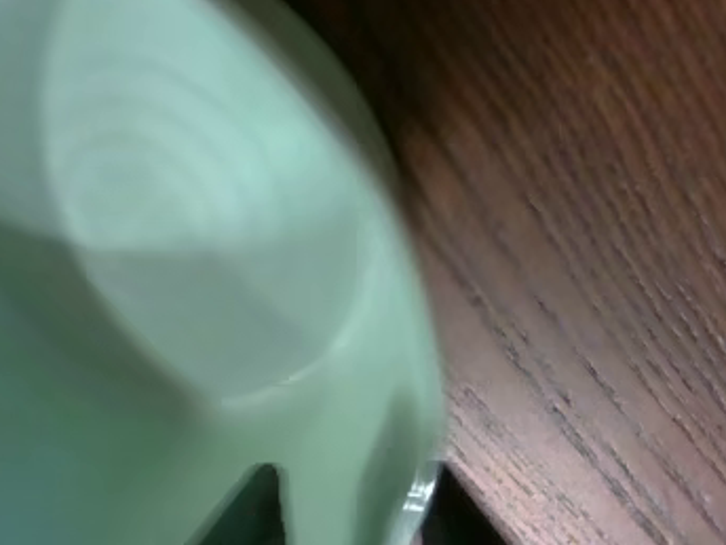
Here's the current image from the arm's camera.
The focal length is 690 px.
Depth of the spot at pixel x=541, y=28 from the viewer? Write numbers in words.
Answer:
ten centimetres
So how far away from us is the spot at pixel x=258, y=165 in this picture? Write numbers in words.
Answer:
eleven centimetres
Guess how far the spot at pixel x=478, y=313 is from the lens. Write numbers in words.
Answer:
thirteen centimetres
Out of the spot at pixel x=608, y=77 and the spot at pixel x=488, y=360, which one is the farther away?
Answer:
the spot at pixel x=488, y=360
What is the depth value of the spot at pixel x=106, y=324? Write numbers in words.
Answer:
fourteen centimetres
is the spot at pixel x=646, y=157 further away than 5.5 centimetres from cam
Answer:
yes
